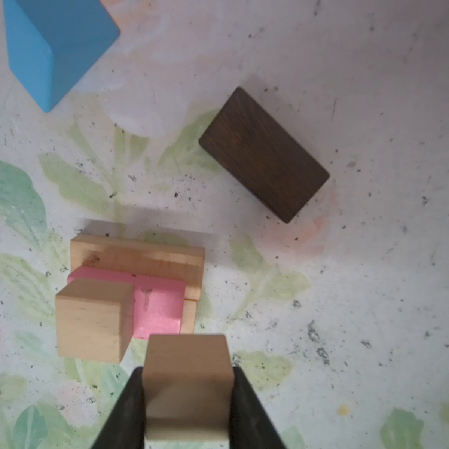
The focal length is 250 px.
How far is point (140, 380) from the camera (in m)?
0.084
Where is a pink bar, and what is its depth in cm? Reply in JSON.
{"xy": [159, 306], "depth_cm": 12.7}
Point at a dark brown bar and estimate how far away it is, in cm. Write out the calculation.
Location: (263, 155)
Endpoints: (217, 113), (310, 198)
Apparent size = √((310 - 217)² + (198 - 113)²) = 126 px
True size ≈ 5.9 cm
Distance = focal length · true size / apparent size = 250 · 5.9 / 126 = 11.7 cm
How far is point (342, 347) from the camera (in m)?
0.158
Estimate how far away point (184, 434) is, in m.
0.084
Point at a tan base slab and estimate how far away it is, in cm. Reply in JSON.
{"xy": [139, 254], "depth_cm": 13.8}
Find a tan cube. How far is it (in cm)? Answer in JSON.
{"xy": [185, 355], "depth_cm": 8.7}
